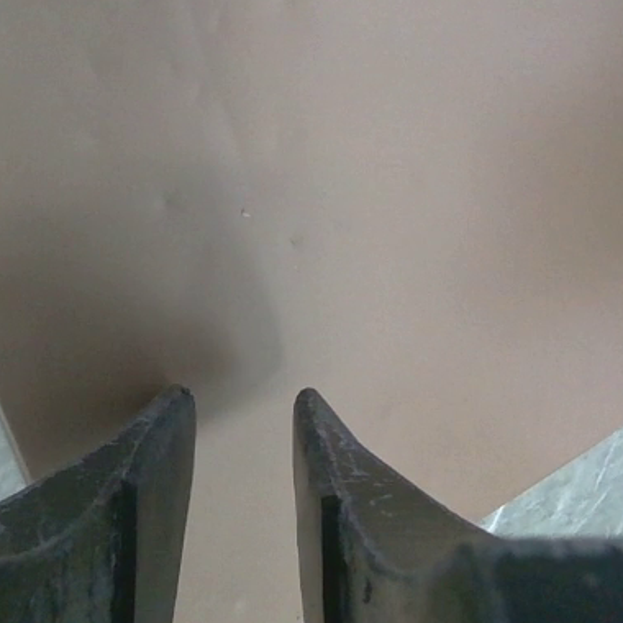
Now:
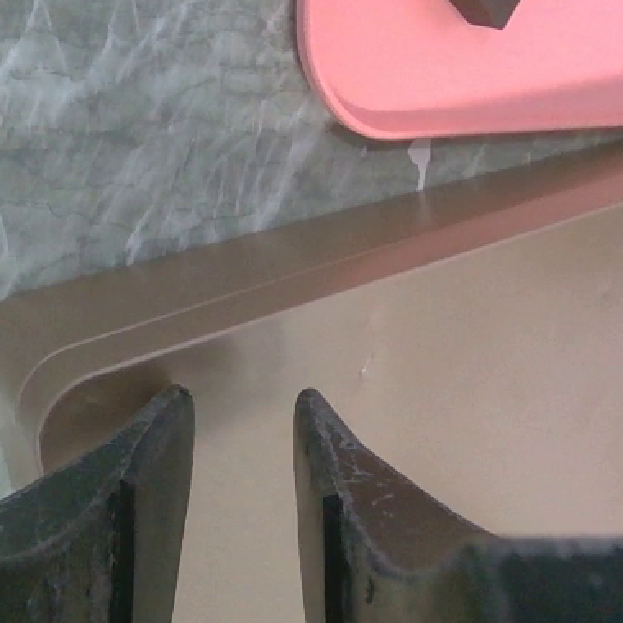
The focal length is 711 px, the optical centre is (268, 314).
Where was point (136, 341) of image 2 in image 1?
moved
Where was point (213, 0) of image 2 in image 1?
out of view
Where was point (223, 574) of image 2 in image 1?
[124, 170]
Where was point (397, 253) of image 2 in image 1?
out of view
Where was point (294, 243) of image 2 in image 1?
out of view
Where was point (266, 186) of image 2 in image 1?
out of view
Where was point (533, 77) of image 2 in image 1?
out of view
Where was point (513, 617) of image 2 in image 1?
on the gripper
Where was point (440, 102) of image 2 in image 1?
out of view
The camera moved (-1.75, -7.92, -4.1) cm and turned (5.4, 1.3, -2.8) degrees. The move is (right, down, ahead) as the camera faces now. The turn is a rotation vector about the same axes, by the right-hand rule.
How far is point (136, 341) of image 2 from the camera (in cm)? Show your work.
Match in image 1: it moved, so can't triangulate
Depth by eye: about 15.2 cm
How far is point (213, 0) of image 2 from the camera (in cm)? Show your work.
Match in image 1: out of view, so can't triangulate
Depth by eye: about 20.0 cm
